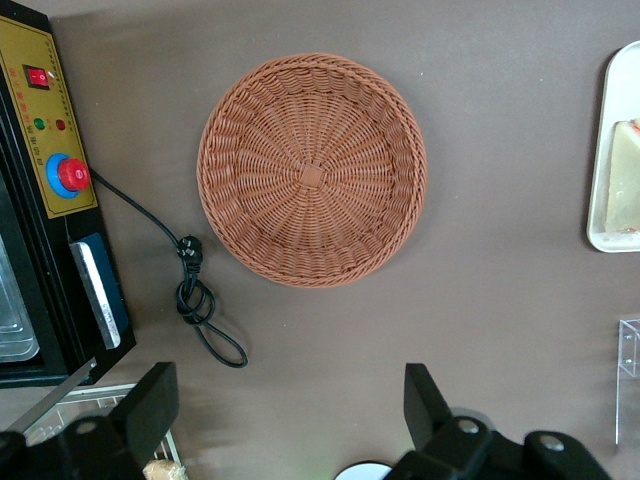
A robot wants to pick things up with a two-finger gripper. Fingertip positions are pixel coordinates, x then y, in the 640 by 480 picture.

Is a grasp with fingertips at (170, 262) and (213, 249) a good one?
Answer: Yes

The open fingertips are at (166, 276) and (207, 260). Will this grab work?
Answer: No

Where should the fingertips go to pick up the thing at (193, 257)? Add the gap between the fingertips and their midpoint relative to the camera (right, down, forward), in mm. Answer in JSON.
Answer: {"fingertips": [[172, 257], [209, 248]], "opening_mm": 61, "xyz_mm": [-194, 11, 570]}

